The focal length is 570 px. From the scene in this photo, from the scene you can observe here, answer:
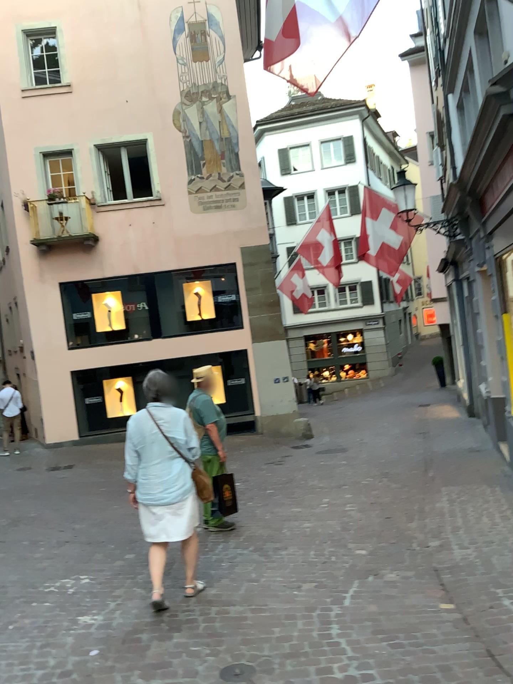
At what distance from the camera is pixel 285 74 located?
445 cm

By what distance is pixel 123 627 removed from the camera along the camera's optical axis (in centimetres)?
358

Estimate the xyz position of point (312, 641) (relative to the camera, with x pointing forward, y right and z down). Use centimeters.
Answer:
(322, 32, 173)

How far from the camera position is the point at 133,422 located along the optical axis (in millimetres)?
3975

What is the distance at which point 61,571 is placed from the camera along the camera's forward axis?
471 cm

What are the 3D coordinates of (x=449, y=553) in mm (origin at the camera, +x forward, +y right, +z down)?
(4488, 1524, 1721)

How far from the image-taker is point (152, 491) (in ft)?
12.9

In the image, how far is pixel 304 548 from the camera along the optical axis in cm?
484

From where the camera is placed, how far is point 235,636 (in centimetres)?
335

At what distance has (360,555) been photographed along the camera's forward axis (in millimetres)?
4598

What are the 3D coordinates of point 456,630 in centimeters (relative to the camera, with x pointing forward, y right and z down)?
(320, 113, 166)

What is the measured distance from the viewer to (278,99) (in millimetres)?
4746

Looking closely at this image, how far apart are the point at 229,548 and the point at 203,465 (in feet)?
3.64

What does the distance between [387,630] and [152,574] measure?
158 cm
